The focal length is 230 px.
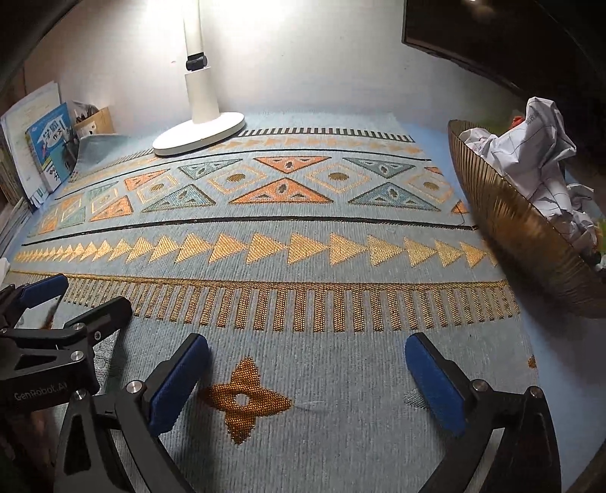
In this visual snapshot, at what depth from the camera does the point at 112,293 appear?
129 mm

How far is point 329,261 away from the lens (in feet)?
0.48

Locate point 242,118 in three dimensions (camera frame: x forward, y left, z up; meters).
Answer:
(0.304, 0.100, 0.237)

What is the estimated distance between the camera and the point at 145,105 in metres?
0.32

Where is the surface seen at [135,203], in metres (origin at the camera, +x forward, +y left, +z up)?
(0.199, 0.186, 0.071)

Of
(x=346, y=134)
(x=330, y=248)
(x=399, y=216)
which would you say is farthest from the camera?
(x=346, y=134)

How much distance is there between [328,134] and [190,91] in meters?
0.24

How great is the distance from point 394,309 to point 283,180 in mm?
150

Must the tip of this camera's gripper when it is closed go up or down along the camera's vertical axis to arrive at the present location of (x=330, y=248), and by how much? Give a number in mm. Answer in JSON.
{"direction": "up", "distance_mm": 50}

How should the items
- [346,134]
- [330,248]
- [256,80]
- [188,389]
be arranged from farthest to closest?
[256,80]
[346,134]
[330,248]
[188,389]

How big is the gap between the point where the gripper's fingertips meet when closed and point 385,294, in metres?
0.05

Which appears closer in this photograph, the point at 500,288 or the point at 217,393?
the point at 217,393

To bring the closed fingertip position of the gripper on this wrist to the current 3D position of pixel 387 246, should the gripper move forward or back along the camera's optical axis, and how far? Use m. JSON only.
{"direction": "forward", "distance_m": 0.024}

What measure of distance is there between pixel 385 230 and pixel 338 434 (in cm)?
13.7

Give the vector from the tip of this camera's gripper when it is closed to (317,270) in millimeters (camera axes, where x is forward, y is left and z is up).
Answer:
(12, -6, 35)

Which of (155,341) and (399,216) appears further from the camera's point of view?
(399,216)

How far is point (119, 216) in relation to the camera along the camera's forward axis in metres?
0.19

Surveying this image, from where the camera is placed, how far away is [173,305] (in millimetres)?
126

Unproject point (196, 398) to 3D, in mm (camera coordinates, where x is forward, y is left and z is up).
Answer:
(93, 54, -64)

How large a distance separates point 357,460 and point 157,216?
233 millimetres

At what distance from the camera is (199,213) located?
0.590 feet

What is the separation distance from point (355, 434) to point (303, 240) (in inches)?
4.78

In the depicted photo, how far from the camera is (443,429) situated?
80 mm

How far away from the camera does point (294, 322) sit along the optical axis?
0.12 metres

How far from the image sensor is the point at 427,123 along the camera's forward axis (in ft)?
1.15

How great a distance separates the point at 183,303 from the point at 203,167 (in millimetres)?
180

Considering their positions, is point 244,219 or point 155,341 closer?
point 155,341
